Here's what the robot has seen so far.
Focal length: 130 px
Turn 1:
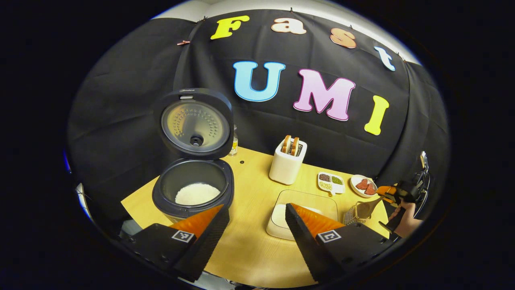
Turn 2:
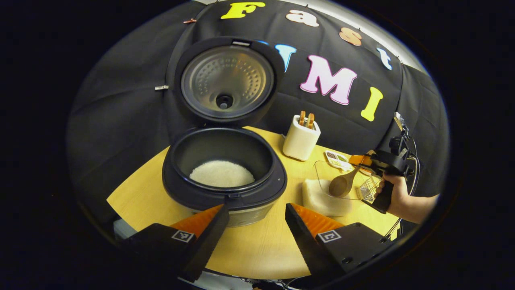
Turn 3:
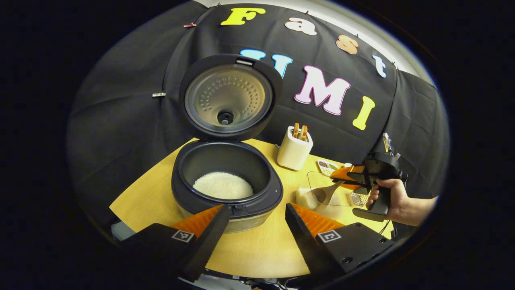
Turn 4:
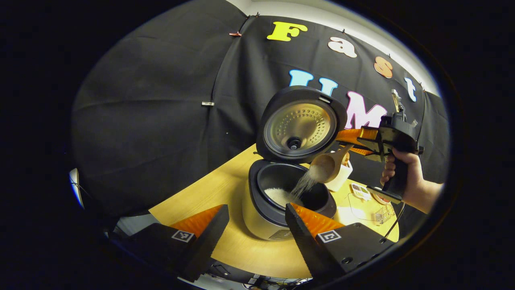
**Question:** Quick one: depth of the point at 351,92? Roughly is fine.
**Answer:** 615 mm

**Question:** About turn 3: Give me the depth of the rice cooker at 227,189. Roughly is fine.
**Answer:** 322 mm

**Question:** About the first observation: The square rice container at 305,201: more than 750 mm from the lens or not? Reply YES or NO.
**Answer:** NO

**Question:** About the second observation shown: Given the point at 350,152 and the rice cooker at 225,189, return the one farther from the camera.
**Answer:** the point at 350,152

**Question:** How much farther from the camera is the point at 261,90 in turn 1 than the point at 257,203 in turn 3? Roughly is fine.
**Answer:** 505 mm

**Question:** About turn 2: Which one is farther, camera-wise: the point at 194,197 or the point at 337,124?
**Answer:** the point at 337,124

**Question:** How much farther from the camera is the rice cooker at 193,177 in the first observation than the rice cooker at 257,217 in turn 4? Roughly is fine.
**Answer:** 193 mm

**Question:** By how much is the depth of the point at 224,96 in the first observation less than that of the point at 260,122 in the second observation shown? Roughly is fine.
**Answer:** 502 mm

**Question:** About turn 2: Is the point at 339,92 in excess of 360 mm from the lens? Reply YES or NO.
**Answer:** YES

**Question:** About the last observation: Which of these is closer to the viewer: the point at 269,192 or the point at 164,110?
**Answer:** the point at 269,192

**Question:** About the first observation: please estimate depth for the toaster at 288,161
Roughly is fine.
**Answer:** 505 mm

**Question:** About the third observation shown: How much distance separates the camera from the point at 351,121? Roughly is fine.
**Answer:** 742 mm

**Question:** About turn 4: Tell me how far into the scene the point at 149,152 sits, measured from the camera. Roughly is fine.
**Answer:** 507 mm

